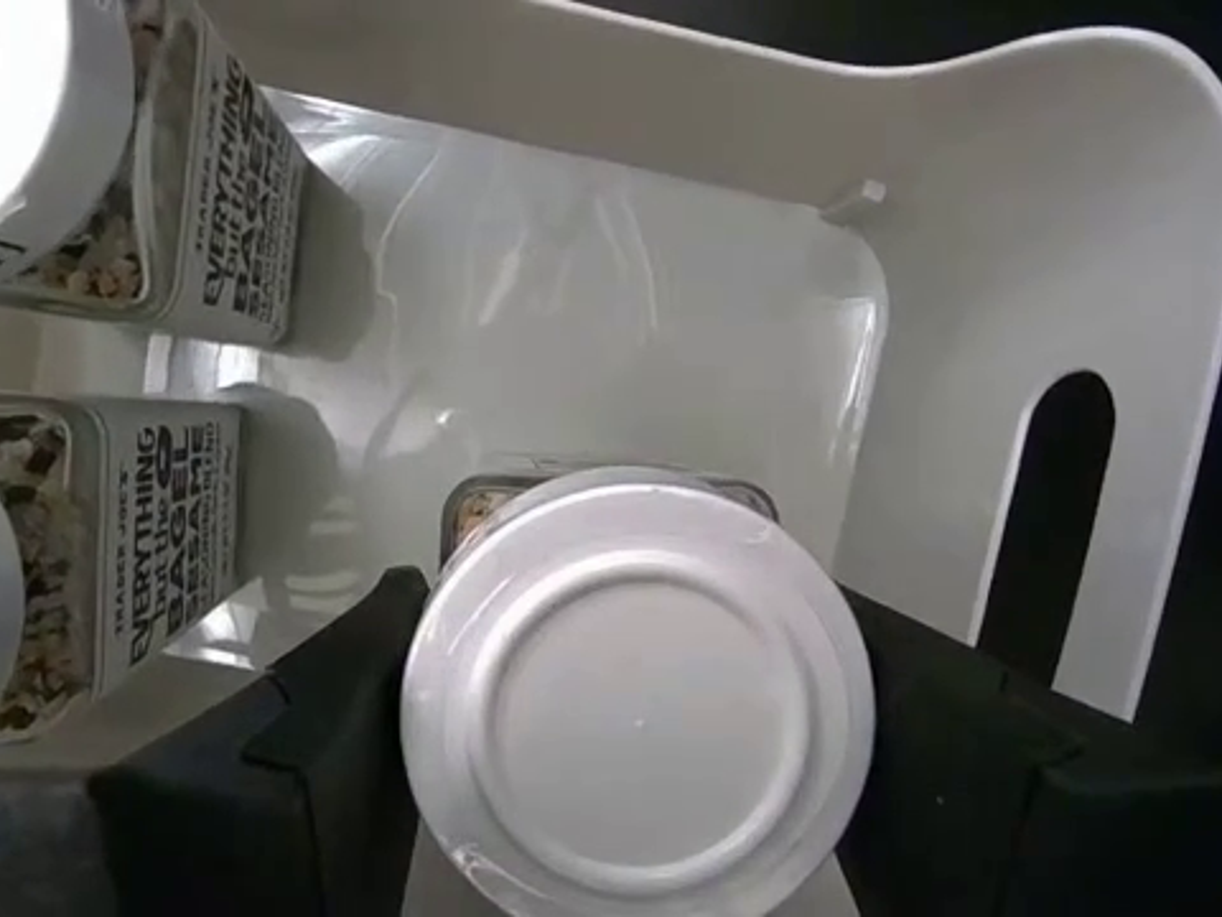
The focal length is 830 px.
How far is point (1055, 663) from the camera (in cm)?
12.5
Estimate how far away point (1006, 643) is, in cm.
13.7
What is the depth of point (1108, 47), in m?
0.106
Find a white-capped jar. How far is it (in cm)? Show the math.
Location: (635, 689)
Edges: (403, 691), (874, 691)
Size in the image = 874 - 403 = 471 px
Physical size ~ 4.4 cm
Depth = focal length * physical size / size in the image = 830 * 4.4 / 471 = 7.8 cm
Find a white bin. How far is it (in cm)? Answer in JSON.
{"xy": [1131, 230], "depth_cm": 11.8}
